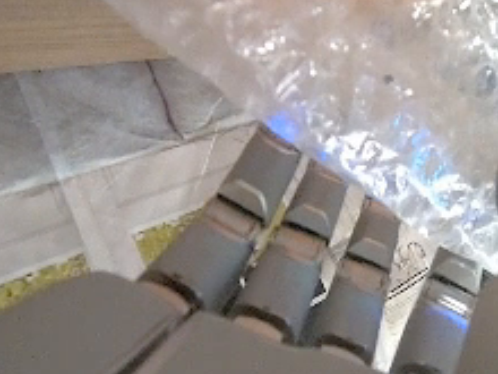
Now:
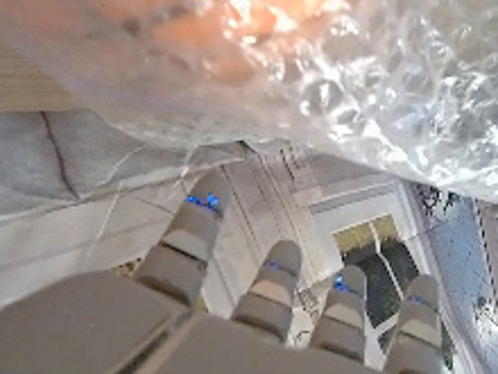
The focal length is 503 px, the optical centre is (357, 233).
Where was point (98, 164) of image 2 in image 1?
[196, 107]
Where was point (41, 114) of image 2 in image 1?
[146, 62]
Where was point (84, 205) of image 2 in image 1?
[189, 145]
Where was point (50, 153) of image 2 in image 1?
[157, 98]
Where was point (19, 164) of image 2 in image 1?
[132, 109]
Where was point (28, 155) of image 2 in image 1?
[138, 100]
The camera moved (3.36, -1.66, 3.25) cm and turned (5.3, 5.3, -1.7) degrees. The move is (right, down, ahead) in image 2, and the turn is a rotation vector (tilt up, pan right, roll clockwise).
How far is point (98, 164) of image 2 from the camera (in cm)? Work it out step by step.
Same point in image 1: (196, 107)
Lens distortion: small, but non-square pixels can throw off triangulation
Estimated depth: about 45.8 cm
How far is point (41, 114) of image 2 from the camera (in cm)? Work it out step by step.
Same point in image 1: (146, 62)
Lens distortion: small, but non-square pixels can throw off triangulation
Estimated depth: about 43.9 cm
